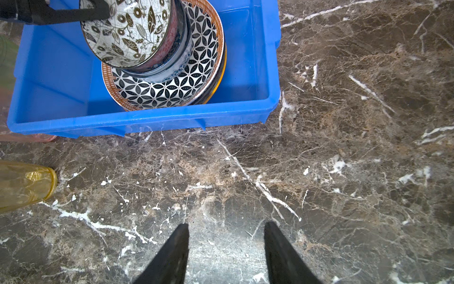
Does the extended centerline of the gripper come within 5 cm of the blue-floral bowl at (181, 61)? Return JSON.
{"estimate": false}
Move the end effector until it points at the black-white geometric plate at (159, 90) — how far in each direction, sideways and vertical? (in centimetres) Return JSON. Positive means left and up.
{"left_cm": 11.0, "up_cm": 3.7}
How much higher or lower than the tool line is the black-white leaf-patterned bowl at (128, 32), as seen by the wrist camera? (in centimetres) Return JSON. Use signs: + is up.
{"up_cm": 11.4}
would 14 cm of forward travel leave the gripper short of the black-white geometric plate at (159, 90)
Return JSON.
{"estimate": true}
From the tips of the fingers, how far forward along the approach axis is the black-white leaf-patterned bowl at (128, 32)? (in centimetres) Return JSON.
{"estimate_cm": 20.1}
how far ahead along the gripper direction is the blue-floral bowl at (181, 61)
(in centimetres) Return JSON.
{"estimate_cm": 17.8}
Is the black-white leaf-patterned bowl at (128, 32) to the gripper's left or to its right? Return JSON.
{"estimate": "left"}
